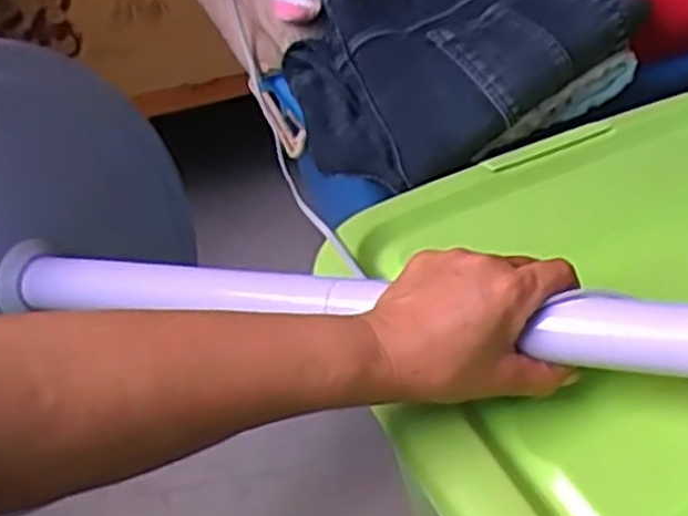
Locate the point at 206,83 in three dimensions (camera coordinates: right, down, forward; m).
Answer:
(-0.163, -0.219, 1.131)

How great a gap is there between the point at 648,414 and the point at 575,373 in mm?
48

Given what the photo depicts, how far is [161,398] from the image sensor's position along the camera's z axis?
382 millimetres

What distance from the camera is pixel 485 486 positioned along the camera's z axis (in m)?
0.440

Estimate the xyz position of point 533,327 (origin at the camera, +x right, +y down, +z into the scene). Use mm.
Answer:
(103, 38, 446)

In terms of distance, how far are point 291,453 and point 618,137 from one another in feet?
1.637

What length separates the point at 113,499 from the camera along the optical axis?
953mm

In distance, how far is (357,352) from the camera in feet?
1.391

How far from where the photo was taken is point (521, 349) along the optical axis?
0.451 meters

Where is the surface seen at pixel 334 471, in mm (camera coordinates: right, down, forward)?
(-7, 229, 917)

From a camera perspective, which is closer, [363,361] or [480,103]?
[363,361]

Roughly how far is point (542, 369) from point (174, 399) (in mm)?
191

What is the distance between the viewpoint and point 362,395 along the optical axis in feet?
1.391

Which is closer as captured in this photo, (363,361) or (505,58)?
(363,361)

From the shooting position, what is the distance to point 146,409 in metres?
0.385

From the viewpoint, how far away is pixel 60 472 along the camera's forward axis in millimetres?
387

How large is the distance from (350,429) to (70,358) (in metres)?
0.596

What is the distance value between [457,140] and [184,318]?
1.211 feet

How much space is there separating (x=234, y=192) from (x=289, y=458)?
1.176ft

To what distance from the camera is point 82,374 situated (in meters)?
0.374
